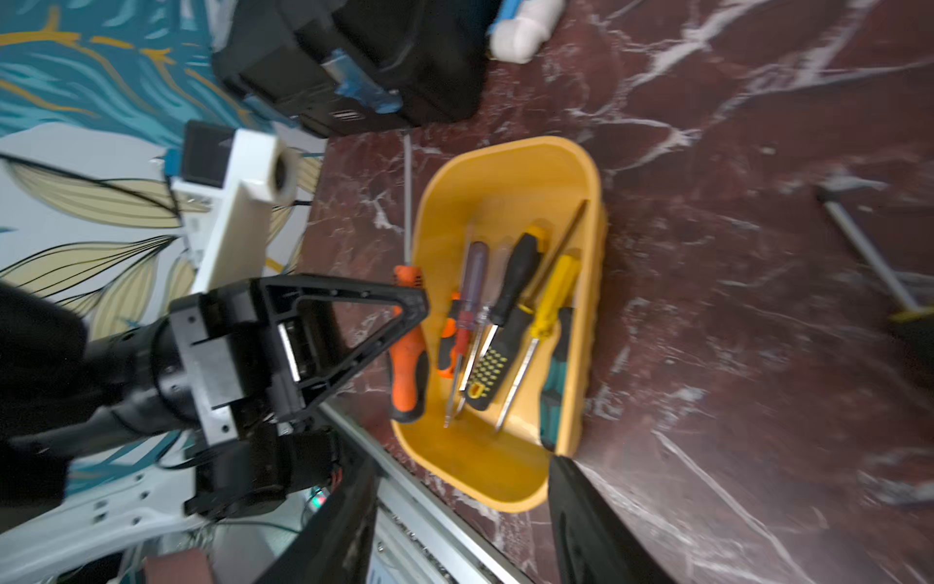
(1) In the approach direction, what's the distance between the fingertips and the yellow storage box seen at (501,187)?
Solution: 25.7 centimeters
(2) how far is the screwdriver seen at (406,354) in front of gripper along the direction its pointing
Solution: 8.7 centimeters
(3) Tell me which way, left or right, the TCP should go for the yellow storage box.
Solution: Right
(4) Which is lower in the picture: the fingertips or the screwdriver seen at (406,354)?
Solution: The fingertips
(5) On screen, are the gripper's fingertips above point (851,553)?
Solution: Yes
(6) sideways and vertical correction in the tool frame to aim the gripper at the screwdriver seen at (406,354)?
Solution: 3.1 centimeters to the left and 2.6 centimeters down
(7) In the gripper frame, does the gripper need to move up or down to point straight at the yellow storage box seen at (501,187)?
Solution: Up
